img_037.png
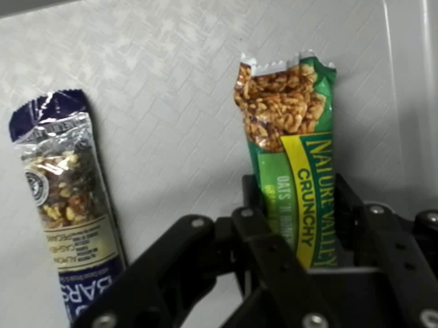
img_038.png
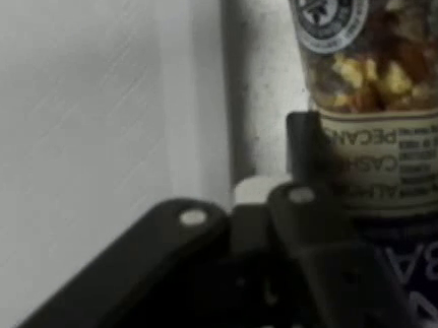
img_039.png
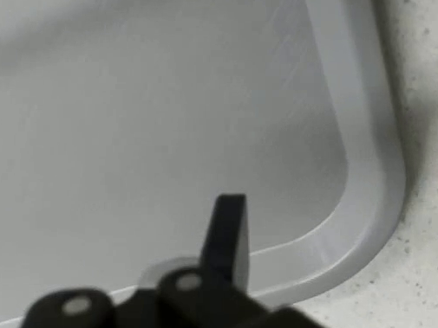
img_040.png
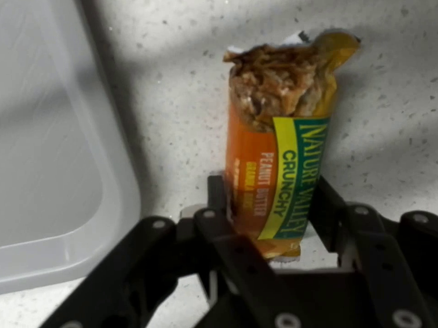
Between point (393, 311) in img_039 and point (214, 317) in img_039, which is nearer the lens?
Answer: Point (214, 317) in img_039
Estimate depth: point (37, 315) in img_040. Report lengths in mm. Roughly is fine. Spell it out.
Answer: Two hundred eighteen millimetres
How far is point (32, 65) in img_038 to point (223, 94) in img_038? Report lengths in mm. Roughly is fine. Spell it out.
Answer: Fifty-nine millimetres
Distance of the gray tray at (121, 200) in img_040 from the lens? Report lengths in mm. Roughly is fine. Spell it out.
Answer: One hundred fifty-four millimetres
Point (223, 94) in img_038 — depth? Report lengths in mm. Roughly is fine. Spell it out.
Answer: Two hundred seven millimetres
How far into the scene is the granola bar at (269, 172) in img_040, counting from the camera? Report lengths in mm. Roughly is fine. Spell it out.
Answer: One hundred forty-two millimetres
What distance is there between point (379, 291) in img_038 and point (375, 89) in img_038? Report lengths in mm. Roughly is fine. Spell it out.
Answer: Sixty millimetres
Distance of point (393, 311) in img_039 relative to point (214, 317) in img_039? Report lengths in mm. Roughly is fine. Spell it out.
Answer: Two hundred fourteen millimetres
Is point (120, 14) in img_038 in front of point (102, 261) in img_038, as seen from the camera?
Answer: No
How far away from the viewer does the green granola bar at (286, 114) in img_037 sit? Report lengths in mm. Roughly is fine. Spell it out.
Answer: One hundred thirty-nine millimetres
